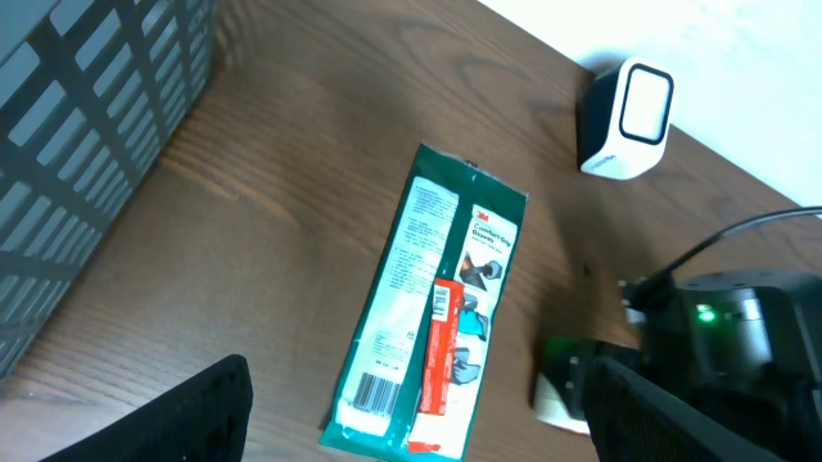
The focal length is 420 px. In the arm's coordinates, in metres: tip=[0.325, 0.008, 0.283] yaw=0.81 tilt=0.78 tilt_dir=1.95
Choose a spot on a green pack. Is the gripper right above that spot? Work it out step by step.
Green pack: at (460, 212)
Going straight down, the gripper lands at: (281, 342)
Gap right in the image ~ 0.167 m
Gap up in the image ~ 0.132 m
Image right, in the arm's axes = (cos(yaw), sin(yaw)) = (cos(0.81), sin(0.81)) = (0.689, 0.724)
Image up, in the arm's axes = (-sin(yaw), cos(yaw)) = (-0.724, 0.689)
Move = gap right * image right + gap up * image up = 0.167 * (0.689, 0.724) + 0.132 * (-0.724, 0.689) = (0.019, 0.212) m
Goal = tip + move = (0.325, 0.008) + (0.019, 0.212) = (0.344, 0.220) m
Distance to move = sqrt(0.019**2 + 0.212**2) = 0.213 m
Lined up (within 0.02 m)? 0.213 >= 0.02, so no
